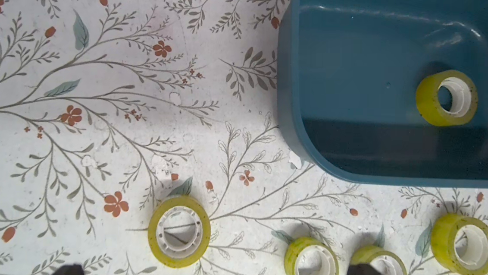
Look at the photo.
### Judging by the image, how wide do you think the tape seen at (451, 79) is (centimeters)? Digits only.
5.6

